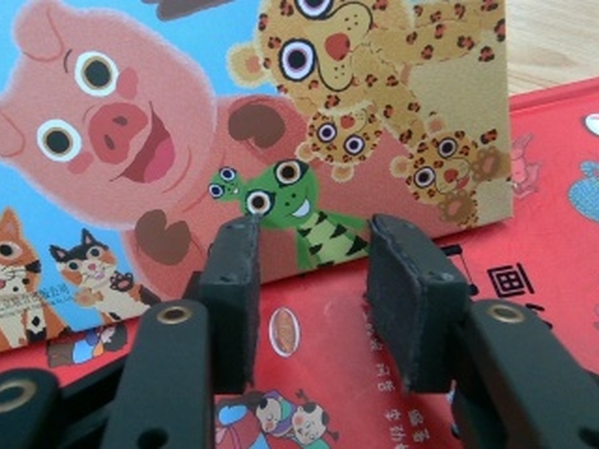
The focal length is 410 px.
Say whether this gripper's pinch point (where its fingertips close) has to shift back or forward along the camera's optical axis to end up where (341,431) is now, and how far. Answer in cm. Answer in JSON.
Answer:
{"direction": "back", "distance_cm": 1.8}

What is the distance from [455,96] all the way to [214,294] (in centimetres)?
7.7

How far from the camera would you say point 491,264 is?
4.37 inches

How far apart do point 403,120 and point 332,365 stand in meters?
0.06

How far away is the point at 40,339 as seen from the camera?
0.11 m

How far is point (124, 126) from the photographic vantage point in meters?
0.10

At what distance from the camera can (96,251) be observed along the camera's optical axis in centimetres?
10.5

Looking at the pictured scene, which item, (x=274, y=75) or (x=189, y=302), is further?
(x=274, y=75)

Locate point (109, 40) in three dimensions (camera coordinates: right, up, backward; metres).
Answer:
(-0.043, 0.042, -0.089)

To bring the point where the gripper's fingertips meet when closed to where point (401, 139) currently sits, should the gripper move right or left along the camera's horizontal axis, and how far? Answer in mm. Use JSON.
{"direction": "right", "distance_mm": 22}

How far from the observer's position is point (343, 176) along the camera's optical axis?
0.11 m

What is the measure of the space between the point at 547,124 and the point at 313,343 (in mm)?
102

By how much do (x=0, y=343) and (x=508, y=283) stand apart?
14.1 cm

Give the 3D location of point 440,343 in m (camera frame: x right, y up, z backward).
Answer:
(0.025, -0.021, -0.072)

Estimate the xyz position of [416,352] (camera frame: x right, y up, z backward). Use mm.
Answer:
(21, -23, -72)

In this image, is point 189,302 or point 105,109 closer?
point 189,302

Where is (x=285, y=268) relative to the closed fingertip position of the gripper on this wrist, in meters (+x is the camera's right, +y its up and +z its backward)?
(-0.008, -0.006, -0.001)

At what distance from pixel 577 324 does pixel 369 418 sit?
0.180ft

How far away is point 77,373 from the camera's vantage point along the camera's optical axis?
0.10 meters

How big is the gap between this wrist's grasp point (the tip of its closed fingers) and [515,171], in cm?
6.7

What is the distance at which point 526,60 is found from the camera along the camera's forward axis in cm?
16.5

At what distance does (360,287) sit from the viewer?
0.370ft

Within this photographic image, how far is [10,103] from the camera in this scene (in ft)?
0.30
